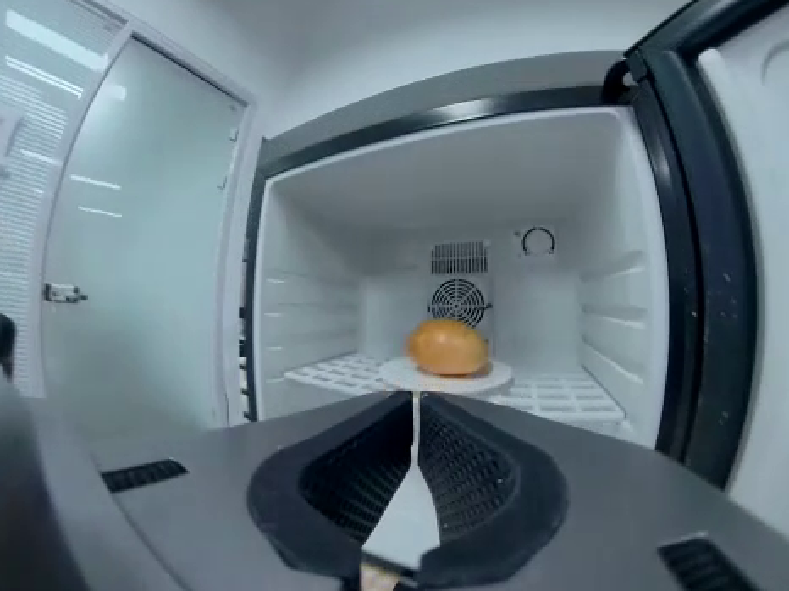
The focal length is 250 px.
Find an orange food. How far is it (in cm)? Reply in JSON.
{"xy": [444, 346], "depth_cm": 27.6}
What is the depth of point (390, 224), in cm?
40.6
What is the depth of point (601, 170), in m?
0.20
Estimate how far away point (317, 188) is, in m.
0.29
